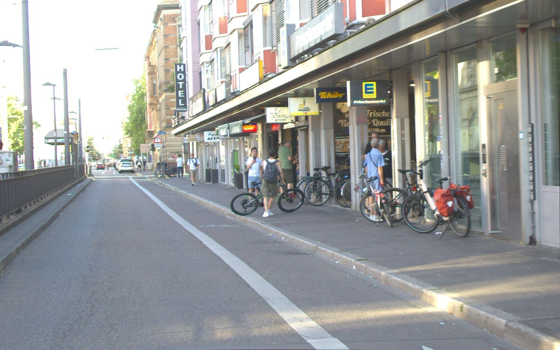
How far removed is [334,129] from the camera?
26.8 meters

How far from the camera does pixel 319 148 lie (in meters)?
28.4

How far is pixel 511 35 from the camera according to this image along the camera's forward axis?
46.7 ft

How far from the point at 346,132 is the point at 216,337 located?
20.1 meters

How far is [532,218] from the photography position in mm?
13400

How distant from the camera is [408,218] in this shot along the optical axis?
53.4ft

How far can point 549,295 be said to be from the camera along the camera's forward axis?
9.82 metres

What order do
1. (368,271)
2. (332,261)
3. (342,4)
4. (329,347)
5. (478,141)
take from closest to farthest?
(329,347) → (368,271) → (332,261) → (478,141) → (342,4)

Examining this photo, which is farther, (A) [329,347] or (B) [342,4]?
(B) [342,4]

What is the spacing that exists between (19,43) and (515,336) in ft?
78.1

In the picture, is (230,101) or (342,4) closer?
(342,4)

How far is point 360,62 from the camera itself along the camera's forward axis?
1932 cm

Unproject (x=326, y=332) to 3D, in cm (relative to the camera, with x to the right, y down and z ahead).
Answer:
(43, 141, 884)

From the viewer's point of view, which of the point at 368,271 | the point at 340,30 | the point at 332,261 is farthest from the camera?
the point at 340,30

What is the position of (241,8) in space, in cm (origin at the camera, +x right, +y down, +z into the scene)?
(-150, -673, 4142)

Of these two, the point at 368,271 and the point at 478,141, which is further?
the point at 478,141

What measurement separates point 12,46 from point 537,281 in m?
22.0

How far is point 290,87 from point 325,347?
63.2ft

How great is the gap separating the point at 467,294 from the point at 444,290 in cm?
41

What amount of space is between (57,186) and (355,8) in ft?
51.9

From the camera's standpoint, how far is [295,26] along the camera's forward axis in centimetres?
2913

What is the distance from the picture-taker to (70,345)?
27.5 ft

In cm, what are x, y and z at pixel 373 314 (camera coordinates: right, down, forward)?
(93, 139, 978)
